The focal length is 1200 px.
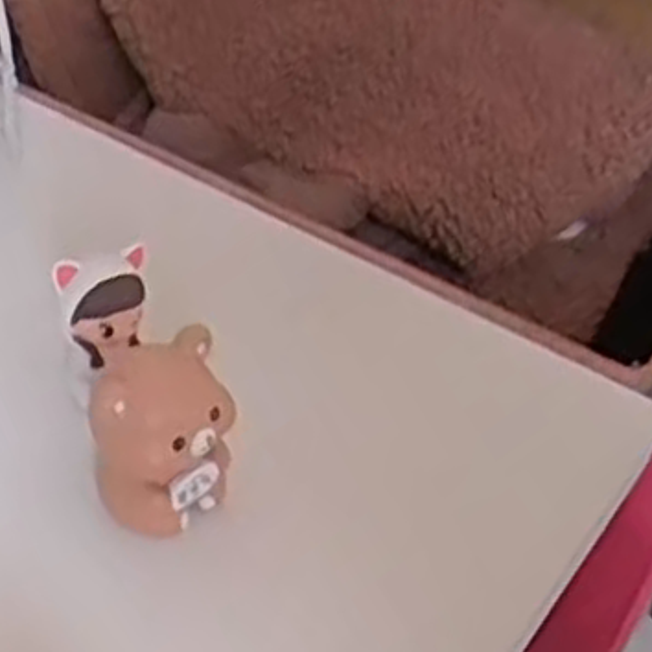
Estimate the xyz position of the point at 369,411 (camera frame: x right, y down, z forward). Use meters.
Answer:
(0.019, 0.038, 0.541)

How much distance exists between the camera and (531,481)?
51.4 cm

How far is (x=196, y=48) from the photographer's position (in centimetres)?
70.9

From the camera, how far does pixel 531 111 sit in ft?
2.257

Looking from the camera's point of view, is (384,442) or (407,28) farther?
(407,28)

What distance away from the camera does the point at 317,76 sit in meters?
0.704

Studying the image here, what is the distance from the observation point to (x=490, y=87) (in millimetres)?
693

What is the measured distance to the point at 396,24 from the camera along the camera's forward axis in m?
0.720

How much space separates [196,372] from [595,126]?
0.367 meters

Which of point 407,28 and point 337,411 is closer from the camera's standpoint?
point 337,411

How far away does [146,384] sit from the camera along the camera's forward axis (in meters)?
0.384

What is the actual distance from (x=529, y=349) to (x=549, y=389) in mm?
19

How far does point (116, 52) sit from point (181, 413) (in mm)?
397

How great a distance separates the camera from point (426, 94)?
2.266 feet

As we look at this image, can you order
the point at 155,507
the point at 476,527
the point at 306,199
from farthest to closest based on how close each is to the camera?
the point at 306,199, the point at 476,527, the point at 155,507

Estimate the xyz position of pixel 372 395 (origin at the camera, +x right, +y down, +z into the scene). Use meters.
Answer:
(0.021, 0.031, 0.541)

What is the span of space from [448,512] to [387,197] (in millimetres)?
190

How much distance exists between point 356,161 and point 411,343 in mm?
160

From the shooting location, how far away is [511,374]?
1.697 ft

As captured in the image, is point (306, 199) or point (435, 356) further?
point (306, 199)

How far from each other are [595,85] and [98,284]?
1.249 feet

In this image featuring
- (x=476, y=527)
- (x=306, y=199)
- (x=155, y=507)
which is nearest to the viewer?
(x=155, y=507)

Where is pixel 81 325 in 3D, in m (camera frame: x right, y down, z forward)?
(-0.089, 0.000, 0.436)
